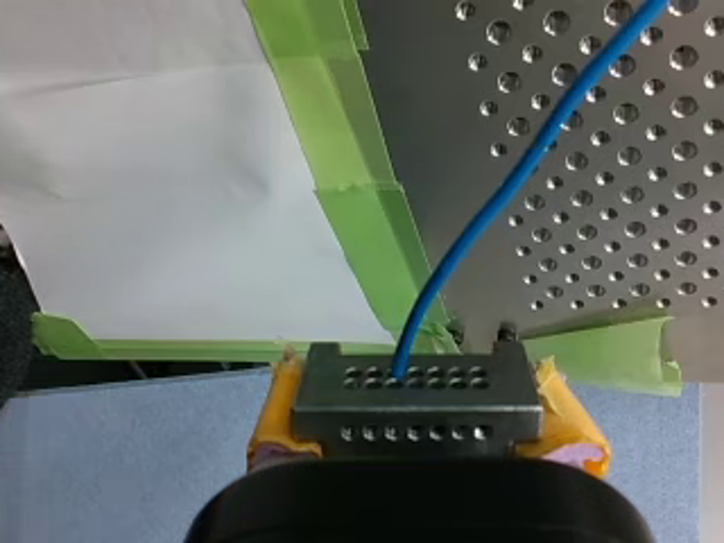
Question: What's the length of the vector from the surface at 55,100 to the surface at 666,107?
Answer: 0.275m

Question: How much distance separates the camera from the surface at 55,100?
Answer: 0.339m

Question: Given the surface at 711,265 and the surface at 709,410, return the one farther from the camera.
Answer: The surface at 709,410

Question: Which has the lower depth value, the surface at 98,281 or the surface at 666,107?
Answer: The surface at 666,107

